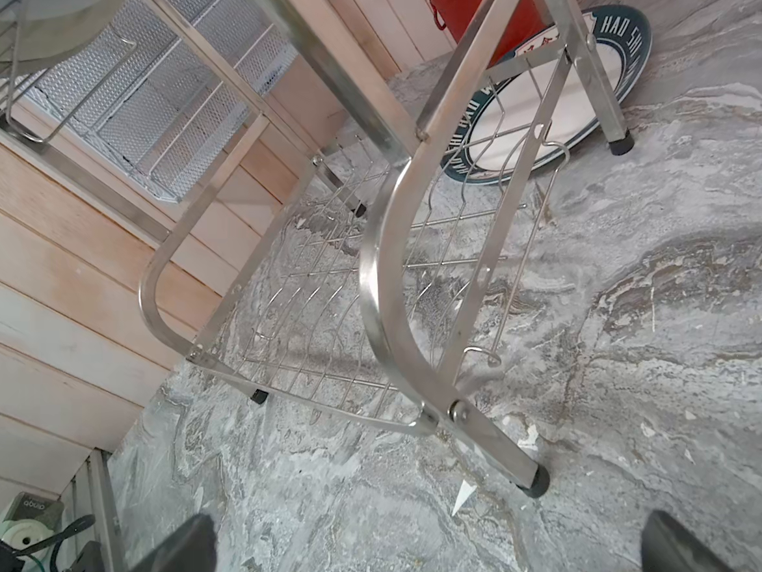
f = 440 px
**Question:** To bring the plate located at 606,17 to the middle of the view, should the image content be dragged right or left?
**Answer:** left

**Question:** What sign is the plate located at 606,17's horizontal offset from centre if rightward counts as positive, negative or positive?
**Answer:** positive

